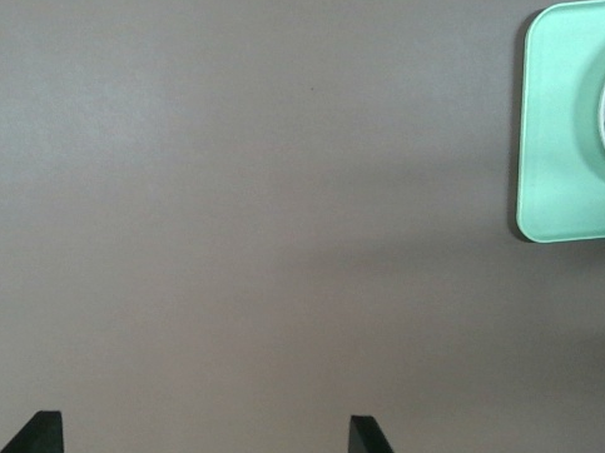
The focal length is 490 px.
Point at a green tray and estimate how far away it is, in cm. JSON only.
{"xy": [574, 194], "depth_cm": 57.4}
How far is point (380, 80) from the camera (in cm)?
55.2
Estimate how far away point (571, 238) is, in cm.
58.0
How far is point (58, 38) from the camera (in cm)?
54.6
